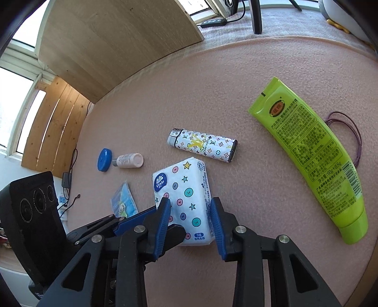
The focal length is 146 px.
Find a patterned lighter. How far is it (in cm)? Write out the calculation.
Location: (203, 145)
Edges: (199, 154), (204, 133)
Apparent size = √((204 - 199)² + (154 - 133)²) = 22 px
Real size ≈ 2.3 cm
Distance from the camera = focal length × real size / apparent size = 146 × 2.3 / 22 = 15.3 cm
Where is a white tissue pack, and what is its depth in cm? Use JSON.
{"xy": [187, 189], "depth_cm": 12.1}
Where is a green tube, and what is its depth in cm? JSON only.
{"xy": [309, 156], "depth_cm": 8.3}
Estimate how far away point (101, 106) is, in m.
0.435
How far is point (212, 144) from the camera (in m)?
0.138
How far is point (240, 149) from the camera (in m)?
0.132
